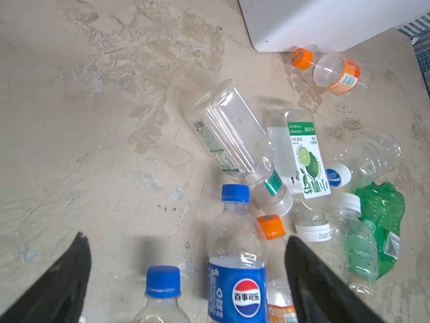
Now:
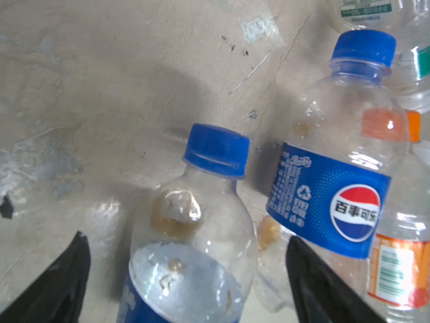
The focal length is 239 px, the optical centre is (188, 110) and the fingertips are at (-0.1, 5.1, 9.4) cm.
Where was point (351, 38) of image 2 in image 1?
[226, 189]
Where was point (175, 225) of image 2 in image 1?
out of view
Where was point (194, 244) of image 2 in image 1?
out of view
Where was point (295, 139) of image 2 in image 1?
[213, 256]
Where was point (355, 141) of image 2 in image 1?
[240, 250]
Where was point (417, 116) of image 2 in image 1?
[278, 219]
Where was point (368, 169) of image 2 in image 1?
[246, 267]
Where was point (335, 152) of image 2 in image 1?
[233, 259]
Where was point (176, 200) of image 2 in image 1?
out of view
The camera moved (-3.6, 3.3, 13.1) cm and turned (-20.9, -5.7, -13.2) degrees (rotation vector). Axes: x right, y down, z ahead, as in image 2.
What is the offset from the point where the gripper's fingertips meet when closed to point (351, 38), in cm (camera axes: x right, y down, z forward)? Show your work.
In image 1: (226, 189)
Lens distortion: small
Corrected for the turn = (226, 189) rotated by (20.9, 5.7, 13.2) degrees = (239, 109)
Parallax in x = 239 - 351 = -112 px
Pixels from centre = 239 - 188 = 51 px
Depth = (focal length * move right - pixels from centre * move ahead) / parallax = (239 * (-3.6) - 51 * 13.1) / (-112) = (-860.4 - 668.1) / (-112) = -1528.5 / (-112) = 13.6 cm
Right of the camera ~ 9.3 cm
Down from the camera ~ -3.9 cm
From the fingertips = (right, down, depth) - fingertips = (9.3, -3.9, 13.6) - (-0.1, 5.1, 9.4) = (9.4, -9.0, 4.2) cm
Between the fingers? no
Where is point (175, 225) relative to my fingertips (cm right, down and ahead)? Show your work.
In image 1: out of view, so can't triangulate
Depth by eye ~ 10.6 cm
Right of the camera ~ -0.6 cm
Down from the camera ~ 4.8 cm
From the fingertips = (right, down, depth) - fingertips = (-0.6, 4.8, 10.6) - (-0.1, 5.1, 9.4) = (-0.5, -0.3, 1.2) cm
Between the fingers? maybe
